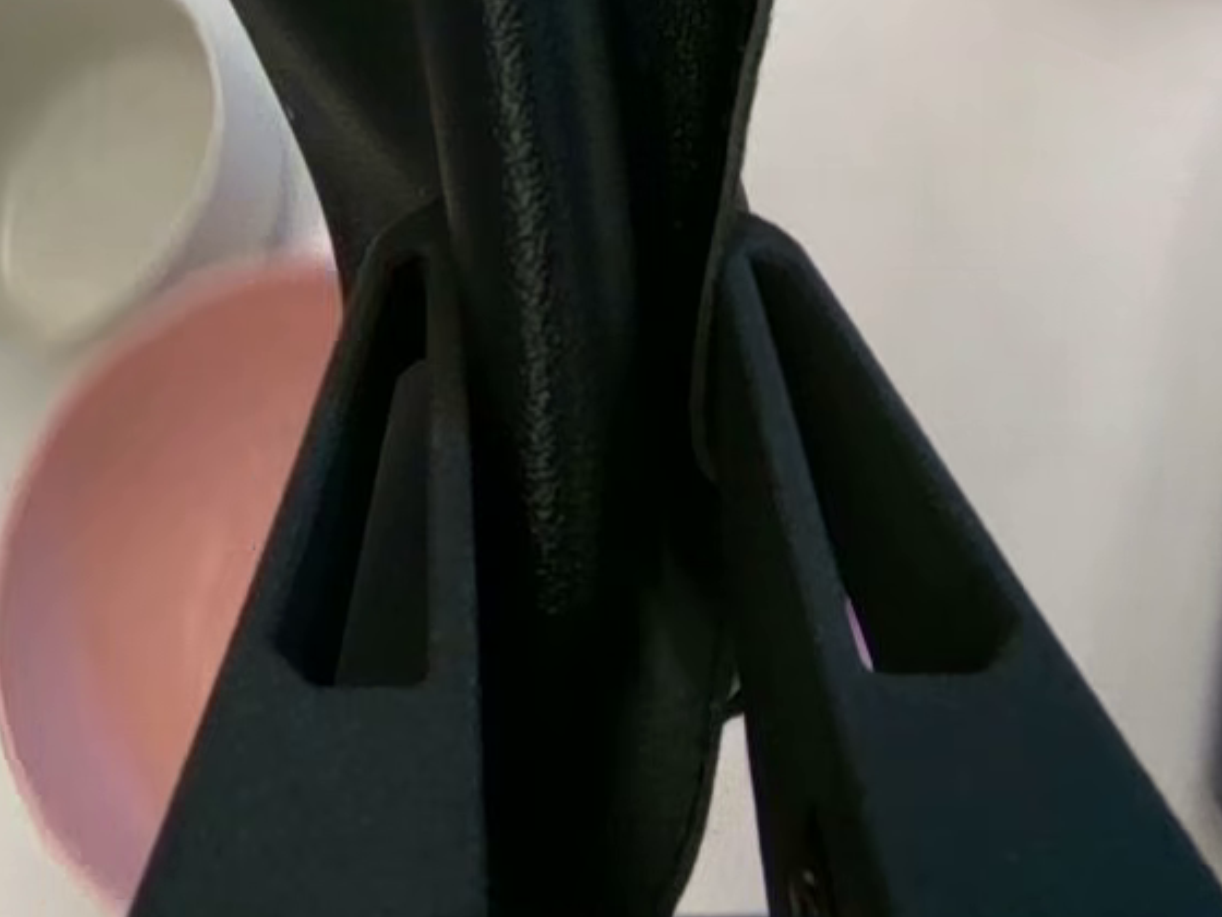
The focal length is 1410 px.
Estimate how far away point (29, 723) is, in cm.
31.6
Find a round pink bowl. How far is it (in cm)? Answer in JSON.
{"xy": [160, 466], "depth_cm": 35.1}
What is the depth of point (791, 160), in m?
0.37
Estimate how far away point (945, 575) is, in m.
0.09
